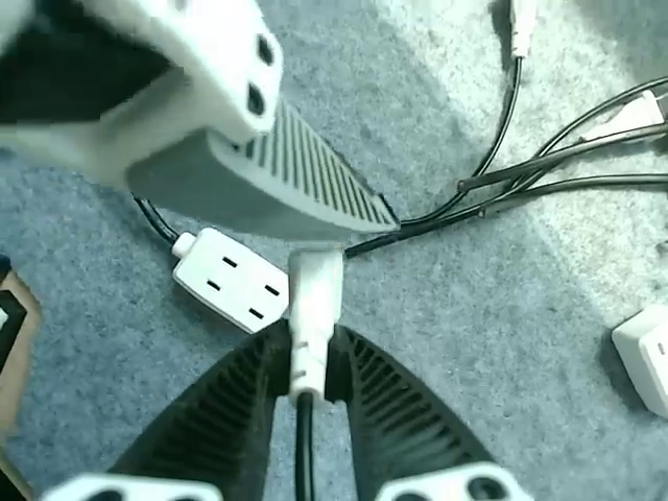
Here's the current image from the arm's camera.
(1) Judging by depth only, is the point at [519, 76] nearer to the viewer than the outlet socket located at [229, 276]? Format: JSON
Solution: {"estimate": false}
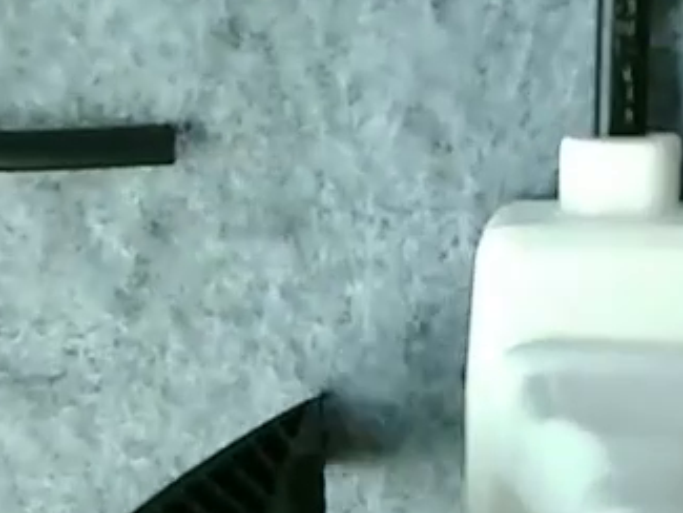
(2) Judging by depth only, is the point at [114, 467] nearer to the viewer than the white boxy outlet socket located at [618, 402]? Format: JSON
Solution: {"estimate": false}
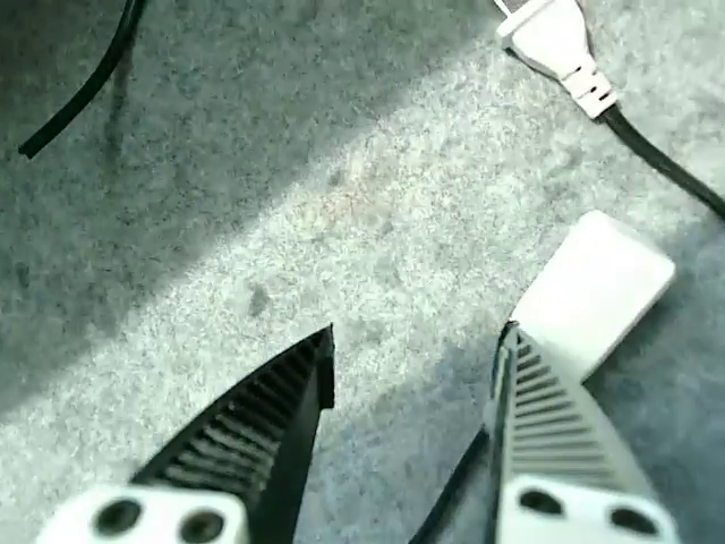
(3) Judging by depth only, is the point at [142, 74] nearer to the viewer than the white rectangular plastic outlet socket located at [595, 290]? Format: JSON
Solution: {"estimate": false}
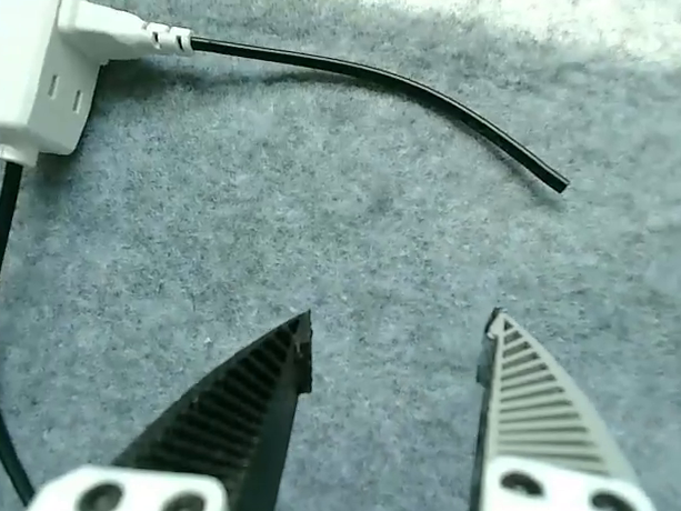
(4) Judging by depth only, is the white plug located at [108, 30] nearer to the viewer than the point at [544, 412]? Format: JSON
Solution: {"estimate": false}
